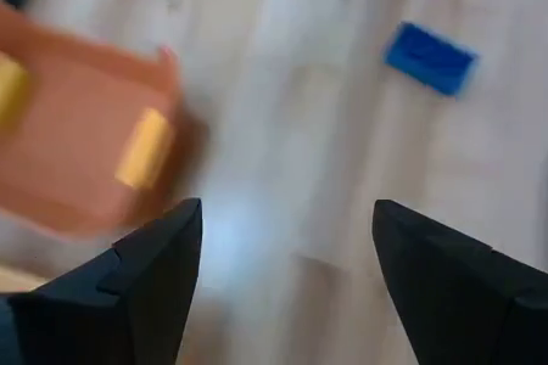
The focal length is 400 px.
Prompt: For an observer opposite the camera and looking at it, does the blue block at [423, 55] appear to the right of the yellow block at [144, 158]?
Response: no

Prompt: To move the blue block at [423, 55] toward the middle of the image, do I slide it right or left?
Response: left

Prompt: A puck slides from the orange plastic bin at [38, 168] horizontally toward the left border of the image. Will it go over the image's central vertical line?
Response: no

